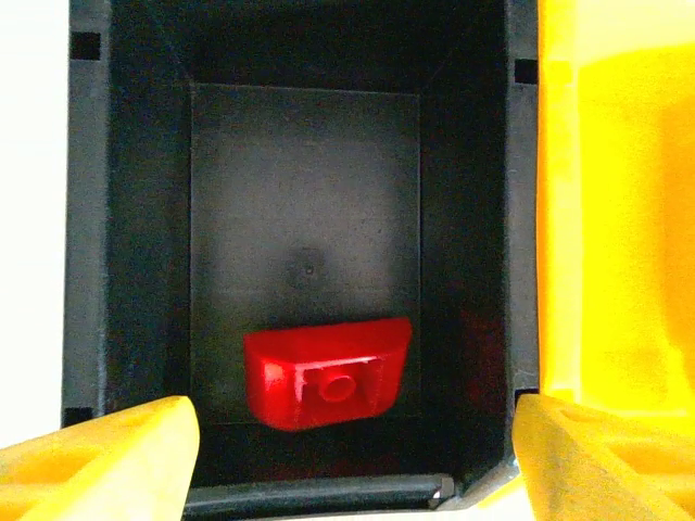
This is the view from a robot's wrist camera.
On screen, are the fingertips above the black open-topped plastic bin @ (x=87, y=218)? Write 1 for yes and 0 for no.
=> 0
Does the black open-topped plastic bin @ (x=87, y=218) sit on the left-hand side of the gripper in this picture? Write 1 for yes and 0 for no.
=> 1
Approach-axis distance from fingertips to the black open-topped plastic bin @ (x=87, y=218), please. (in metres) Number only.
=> 0.023
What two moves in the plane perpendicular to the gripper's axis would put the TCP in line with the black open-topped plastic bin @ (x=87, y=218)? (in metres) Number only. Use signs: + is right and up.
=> -0.062, 0.038
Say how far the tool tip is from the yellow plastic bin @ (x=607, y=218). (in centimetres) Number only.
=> 16.7
